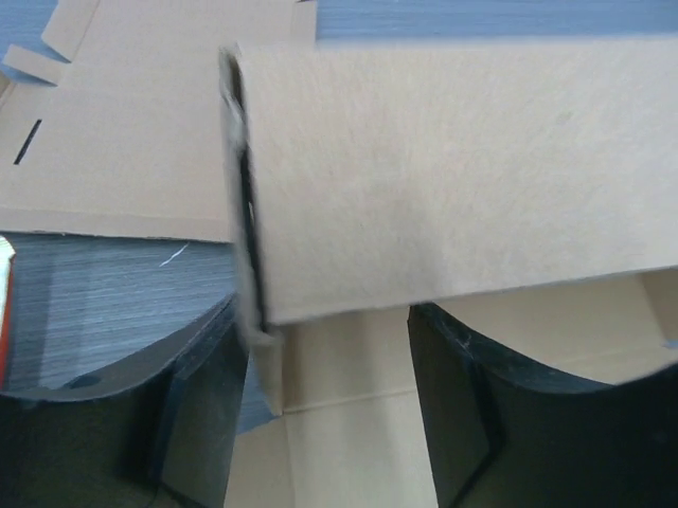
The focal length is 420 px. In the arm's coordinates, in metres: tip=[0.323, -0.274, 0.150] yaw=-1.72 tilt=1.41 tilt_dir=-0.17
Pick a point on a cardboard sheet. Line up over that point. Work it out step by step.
Cardboard sheet: pixel (121, 161)
Going straight down, the gripper lands at: (306, 391)
Gap right in the image ~ -0.150 m
Gap up in the image ~ 0.169 m
Image right, in the arm's axes = (cos(yaw), sin(yaw)) = (cos(-1.72), sin(-1.72)) = (-0.149, -0.989)
Image up, in the arm's axes = (-sin(yaw), cos(yaw)) = (0.989, -0.149)
Move = gap right * image right + gap up * image up = -0.150 * (-0.149, -0.989) + 0.169 * (0.989, -0.149) = (0.189, 0.123) m
Target = tip + move = (0.323, -0.274) + (0.189, 0.123) = (0.512, -0.151) m
Distance to move = sqrt(0.189**2 + 0.123**2) = 0.225 m
Already lined up (within 0.02 m)? 0.225 >= 0.02, so no
